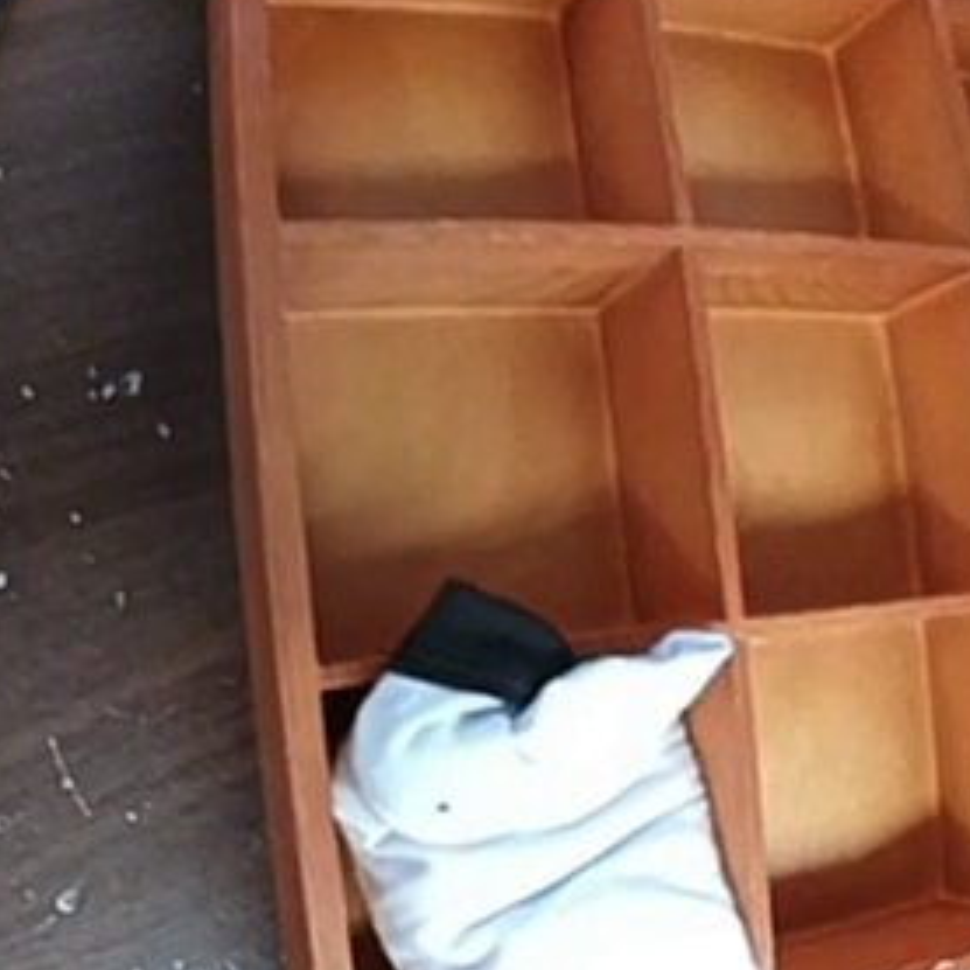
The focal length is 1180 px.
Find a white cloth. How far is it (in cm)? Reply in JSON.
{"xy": [541, 870], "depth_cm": 22.4}
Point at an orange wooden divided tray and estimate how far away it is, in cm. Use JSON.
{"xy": [712, 250], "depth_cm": 24.0}
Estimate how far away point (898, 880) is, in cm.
29.6
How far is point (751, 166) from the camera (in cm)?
29.5
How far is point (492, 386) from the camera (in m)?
0.269
